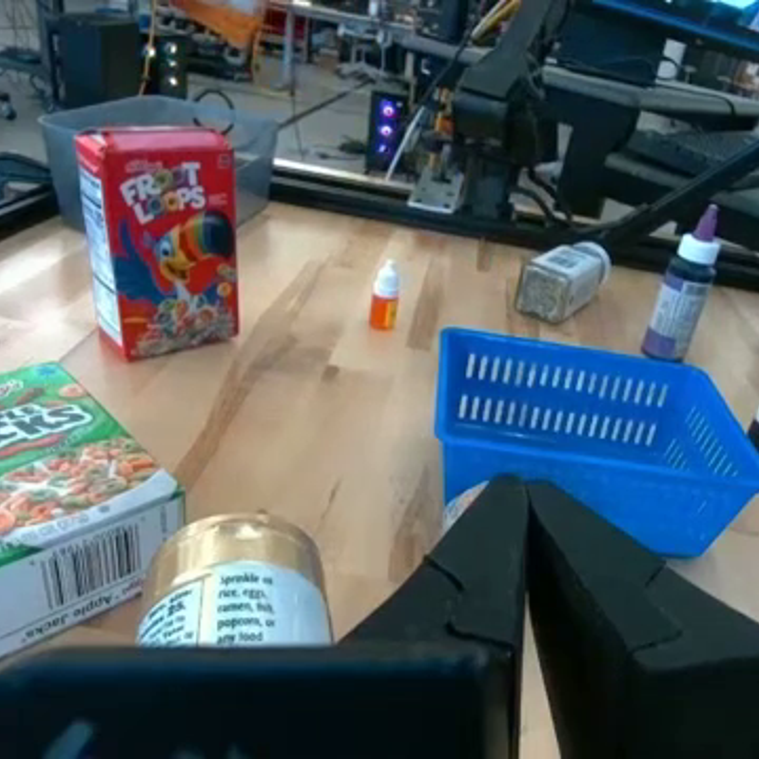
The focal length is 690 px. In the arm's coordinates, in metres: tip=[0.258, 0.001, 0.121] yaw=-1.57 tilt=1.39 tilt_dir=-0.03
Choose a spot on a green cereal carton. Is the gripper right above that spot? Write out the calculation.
Green cereal carton: at (30, 494)
Where the gripper would land: below the image
Offset right in the image ≈ -0.156 m
Offset up in the image ≈ 0.115 m
Image right, in the arm's axes = (cos(yaw), sin(yaw)) = (cos(-1.57), sin(-1.57)) = (0.001, -1.000)
Image up, in the arm's axes = (-sin(yaw), cos(yaw)) = (1.000, 0.001)
Move = offset right · image right + offset up · image up = -0.156 · (0.001, -1.000) + 0.115 · (1.000, 0.001) = (0.115, 0.156) m
New position = tip + move = (0.258, 0.001) + (0.115, 0.156) = (0.373, 0.157) m
Length of the move = √(0.115² + 0.156²) = 0.194 m
Lined up (within 0.02 m)? 0.194 ≥ 0.02, so no
